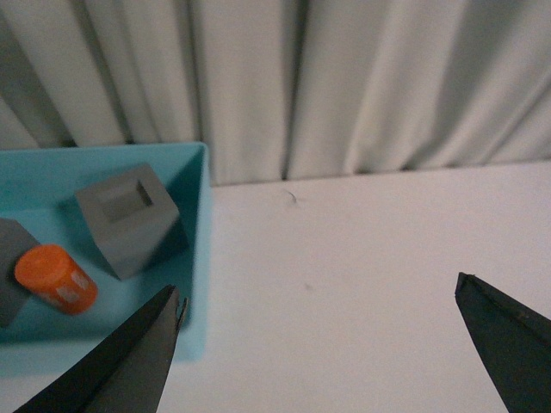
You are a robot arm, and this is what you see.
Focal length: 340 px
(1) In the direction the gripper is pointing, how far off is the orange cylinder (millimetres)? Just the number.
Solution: 177
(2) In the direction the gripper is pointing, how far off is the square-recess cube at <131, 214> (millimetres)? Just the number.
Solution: 243
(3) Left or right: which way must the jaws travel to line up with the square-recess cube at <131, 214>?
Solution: left
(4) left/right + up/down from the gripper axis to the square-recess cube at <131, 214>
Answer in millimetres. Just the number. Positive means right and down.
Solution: [-166, 120]
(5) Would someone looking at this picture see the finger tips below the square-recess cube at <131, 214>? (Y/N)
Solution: Y.
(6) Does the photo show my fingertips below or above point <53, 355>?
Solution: Above.
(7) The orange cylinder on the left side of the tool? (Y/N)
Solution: Y.
